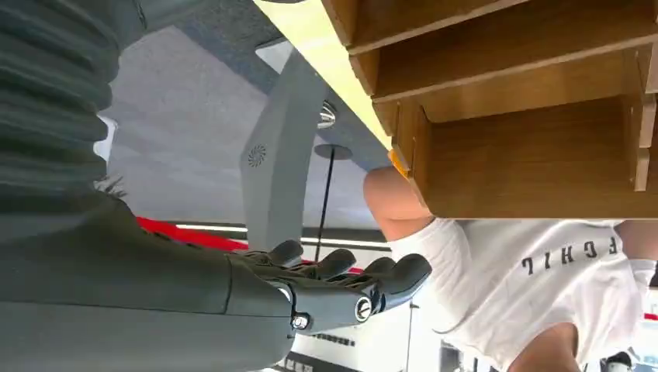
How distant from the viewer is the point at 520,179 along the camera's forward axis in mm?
180

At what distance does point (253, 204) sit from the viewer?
47.90 inches

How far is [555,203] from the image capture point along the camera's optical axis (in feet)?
0.547

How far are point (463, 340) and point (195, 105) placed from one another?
1.994 m

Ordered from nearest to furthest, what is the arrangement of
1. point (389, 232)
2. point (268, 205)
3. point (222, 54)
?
point (389, 232) < point (268, 205) < point (222, 54)

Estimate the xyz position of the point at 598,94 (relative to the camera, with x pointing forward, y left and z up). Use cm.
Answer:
(16.9, -13.7, 4.8)

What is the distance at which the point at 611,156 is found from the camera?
0.161 meters

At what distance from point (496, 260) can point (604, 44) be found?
60.5 cm

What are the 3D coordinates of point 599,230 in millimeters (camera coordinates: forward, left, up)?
(657, -534, -85)

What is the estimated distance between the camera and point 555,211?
6.50 inches

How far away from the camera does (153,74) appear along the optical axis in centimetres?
180.2

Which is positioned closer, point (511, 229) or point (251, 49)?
point (511, 229)

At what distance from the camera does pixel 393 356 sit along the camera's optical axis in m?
5.167

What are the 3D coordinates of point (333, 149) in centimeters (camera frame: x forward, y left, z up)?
(248.3, -2.7, 28.1)

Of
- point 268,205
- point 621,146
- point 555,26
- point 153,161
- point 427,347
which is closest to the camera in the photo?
point 555,26

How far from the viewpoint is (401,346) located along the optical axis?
17.648ft

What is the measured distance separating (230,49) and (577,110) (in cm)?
156.6

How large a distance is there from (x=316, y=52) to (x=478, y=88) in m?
0.153

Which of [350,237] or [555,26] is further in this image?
[350,237]

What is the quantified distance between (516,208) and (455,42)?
0.091 meters

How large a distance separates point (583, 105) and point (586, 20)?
3.01 inches

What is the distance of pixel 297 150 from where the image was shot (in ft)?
4.355

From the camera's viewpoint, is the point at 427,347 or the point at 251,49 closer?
the point at 251,49
